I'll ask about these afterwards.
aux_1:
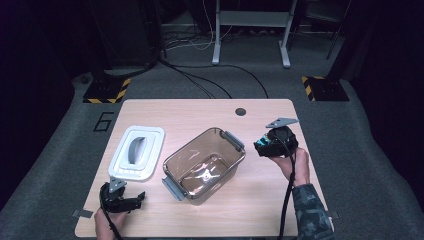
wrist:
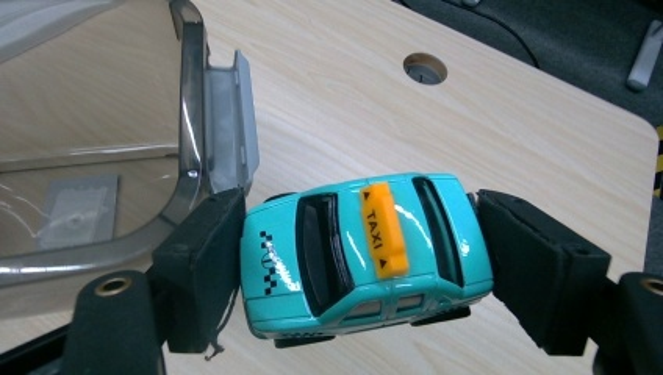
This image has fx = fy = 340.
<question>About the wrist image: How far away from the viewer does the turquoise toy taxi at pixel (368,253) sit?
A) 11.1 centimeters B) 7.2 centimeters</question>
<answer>B</answer>
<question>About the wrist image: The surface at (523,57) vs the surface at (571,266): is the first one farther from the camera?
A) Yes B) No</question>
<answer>A</answer>
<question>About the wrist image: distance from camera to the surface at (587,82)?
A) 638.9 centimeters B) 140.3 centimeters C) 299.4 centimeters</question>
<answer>B</answer>
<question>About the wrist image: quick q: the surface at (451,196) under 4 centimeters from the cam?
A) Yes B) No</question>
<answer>B</answer>
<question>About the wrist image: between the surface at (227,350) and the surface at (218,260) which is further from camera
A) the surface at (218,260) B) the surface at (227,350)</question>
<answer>B</answer>
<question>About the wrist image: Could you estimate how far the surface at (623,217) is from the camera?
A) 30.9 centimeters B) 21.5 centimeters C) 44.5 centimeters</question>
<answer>A</answer>
